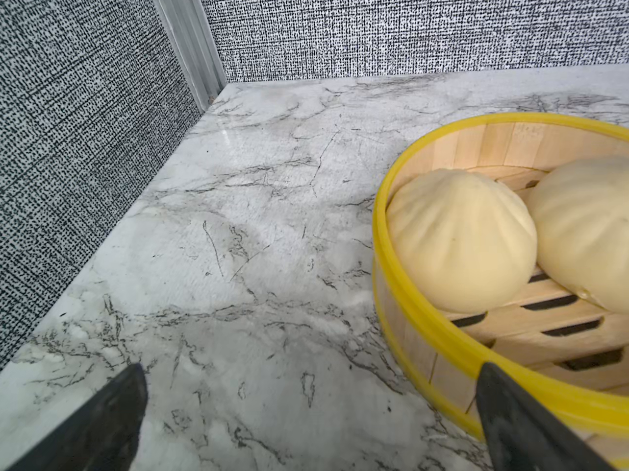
1. does the gripper need to shift right to line up with the steamer located at (382, 224)
Answer yes or no.
Yes.
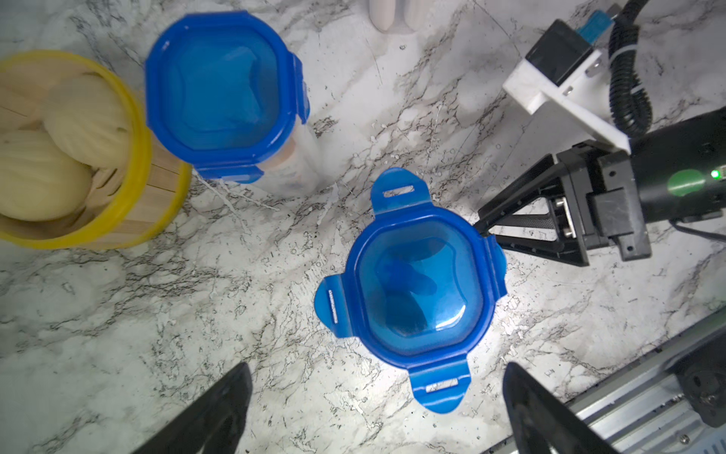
2. does the gripper need to shift right to line up with the blue clip lid located at (418, 287)
Answer yes or no.
Yes.
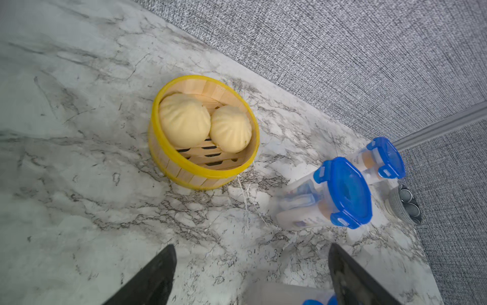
3. does the gripper need to shift right to line up with the small bluish-grey printed label located at (300, 224)
Answer yes or no.
Yes.
